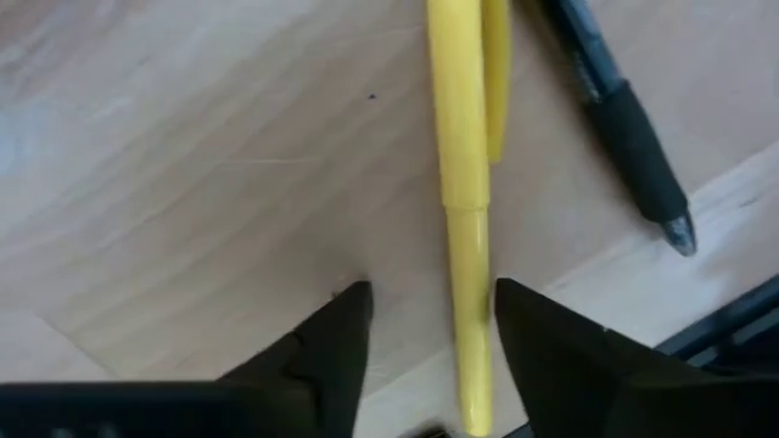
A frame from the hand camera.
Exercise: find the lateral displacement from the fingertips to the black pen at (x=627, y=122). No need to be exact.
right: 4 centimetres

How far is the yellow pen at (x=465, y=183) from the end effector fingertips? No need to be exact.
around 4 centimetres

